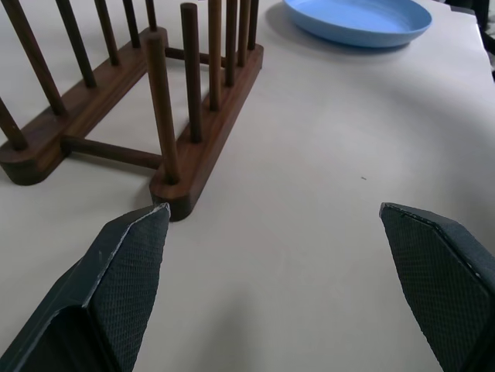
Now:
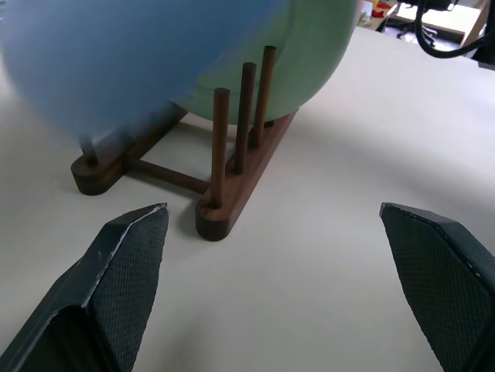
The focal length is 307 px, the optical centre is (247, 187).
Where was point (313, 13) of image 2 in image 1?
out of view
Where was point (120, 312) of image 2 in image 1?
on the gripper
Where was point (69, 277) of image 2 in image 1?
on the gripper
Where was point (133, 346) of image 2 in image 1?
on the gripper
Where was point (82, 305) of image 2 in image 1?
on the gripper
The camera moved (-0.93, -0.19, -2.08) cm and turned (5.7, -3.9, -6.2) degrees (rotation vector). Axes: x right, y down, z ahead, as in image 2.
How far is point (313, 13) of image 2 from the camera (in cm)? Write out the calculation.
Same point in image 1: out of view, so can't triangulate
Estimated depth ~ 17.1 cm
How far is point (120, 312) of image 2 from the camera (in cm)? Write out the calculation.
Same point in image 1: it moves with the camera, so can't triangulate
Estimated depth ~ 6.6 cm
